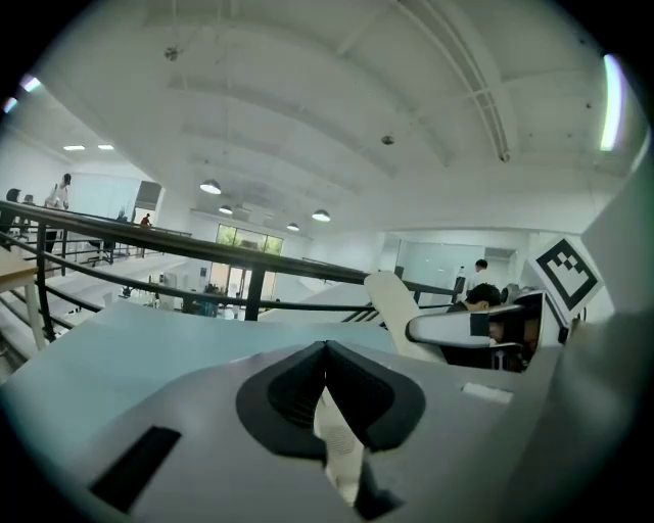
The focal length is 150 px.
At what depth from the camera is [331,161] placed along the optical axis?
377.3 centimetres

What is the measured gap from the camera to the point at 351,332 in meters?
0.692

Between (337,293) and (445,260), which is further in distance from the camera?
(445,260)

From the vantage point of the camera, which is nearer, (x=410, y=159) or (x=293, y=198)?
(x=410, y=159)

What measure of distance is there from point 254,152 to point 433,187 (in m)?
4.671

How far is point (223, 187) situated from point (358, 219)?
5378 millimetres

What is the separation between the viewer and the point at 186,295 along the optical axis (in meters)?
0.528

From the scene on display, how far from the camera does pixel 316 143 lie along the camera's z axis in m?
3.194

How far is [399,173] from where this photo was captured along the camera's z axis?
357.9 cm

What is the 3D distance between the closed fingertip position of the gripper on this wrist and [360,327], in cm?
74.0

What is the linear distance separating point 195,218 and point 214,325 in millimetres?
7714

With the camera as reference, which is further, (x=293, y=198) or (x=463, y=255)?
(x=293, y=198)

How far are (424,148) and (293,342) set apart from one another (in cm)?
395.2

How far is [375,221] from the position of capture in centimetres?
427.5

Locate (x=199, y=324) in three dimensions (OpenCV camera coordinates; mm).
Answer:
(-451, 220, 434)

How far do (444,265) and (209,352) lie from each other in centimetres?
544.4

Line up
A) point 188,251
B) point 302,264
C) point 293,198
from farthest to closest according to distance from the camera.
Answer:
point 293,198, point 302,264, point 188,251

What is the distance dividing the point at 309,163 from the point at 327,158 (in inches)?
24.28

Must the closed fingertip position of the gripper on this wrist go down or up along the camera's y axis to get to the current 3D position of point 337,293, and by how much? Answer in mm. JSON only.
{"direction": "down", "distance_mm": 505}

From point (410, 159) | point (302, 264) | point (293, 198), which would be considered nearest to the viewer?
point (302, 264)

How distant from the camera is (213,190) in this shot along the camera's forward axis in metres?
3.122

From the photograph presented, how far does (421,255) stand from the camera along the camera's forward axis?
4.767 m

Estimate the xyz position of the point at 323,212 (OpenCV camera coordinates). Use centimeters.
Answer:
(-11.3, -146.8, 446.0)

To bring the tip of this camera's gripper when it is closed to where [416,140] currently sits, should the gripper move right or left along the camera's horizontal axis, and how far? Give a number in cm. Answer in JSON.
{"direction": "right", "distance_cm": 177.5}

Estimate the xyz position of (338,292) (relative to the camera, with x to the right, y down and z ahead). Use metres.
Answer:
(0.204, 0.542, 2.702)

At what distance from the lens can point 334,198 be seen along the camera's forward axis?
5.558 metres

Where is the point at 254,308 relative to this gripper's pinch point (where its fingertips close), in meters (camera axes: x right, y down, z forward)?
(-0.338, 0.161, 0.542)
